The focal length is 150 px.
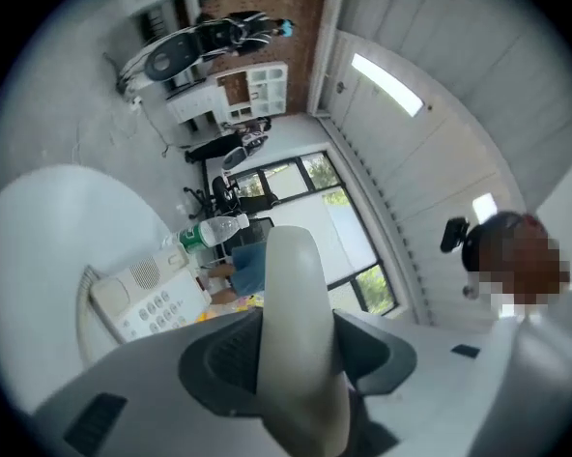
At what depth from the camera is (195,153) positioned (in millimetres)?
2035

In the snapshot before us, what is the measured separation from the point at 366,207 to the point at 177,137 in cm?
336.7

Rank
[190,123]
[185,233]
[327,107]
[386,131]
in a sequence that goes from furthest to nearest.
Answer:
[327,107] > [190,123] > [386,131] > [185,233]

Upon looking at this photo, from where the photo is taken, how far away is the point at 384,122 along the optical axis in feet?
5.402

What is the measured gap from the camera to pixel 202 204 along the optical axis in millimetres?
1979

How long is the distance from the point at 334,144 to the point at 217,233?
3347 millimetres

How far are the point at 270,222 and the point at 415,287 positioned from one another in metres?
2.728

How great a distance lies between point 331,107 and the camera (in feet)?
8.697

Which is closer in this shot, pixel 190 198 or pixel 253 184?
pixel 190 198

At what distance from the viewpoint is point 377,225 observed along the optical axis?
2296mm

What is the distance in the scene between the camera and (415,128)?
121.5cm

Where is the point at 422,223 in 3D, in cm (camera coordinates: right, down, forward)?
(196.9, -10.0, 160.6)

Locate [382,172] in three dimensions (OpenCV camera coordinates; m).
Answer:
(1.611, -0.981, 2.105)

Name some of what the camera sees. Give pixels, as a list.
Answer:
- handset (293,317)

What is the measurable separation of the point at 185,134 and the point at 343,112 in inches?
118.86

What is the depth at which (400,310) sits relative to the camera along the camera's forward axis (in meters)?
1.893

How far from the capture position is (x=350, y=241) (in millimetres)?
2573

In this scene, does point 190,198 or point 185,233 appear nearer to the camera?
point 185,233
